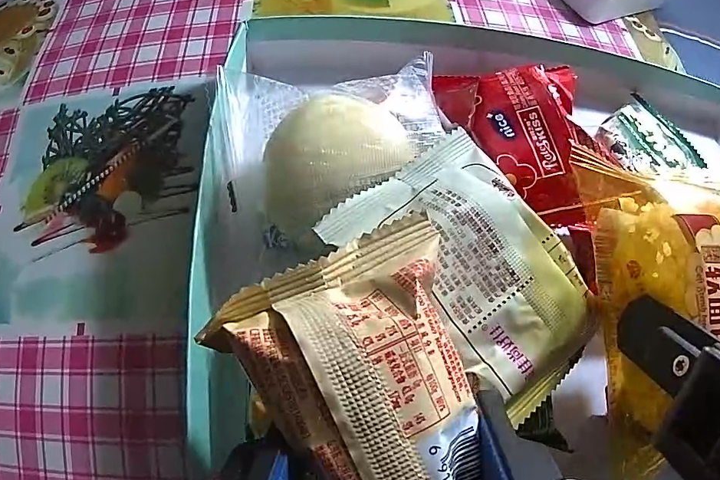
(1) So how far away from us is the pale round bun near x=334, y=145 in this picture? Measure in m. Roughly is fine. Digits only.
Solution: 0.15
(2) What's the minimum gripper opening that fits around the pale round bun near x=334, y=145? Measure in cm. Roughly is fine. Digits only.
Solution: 5
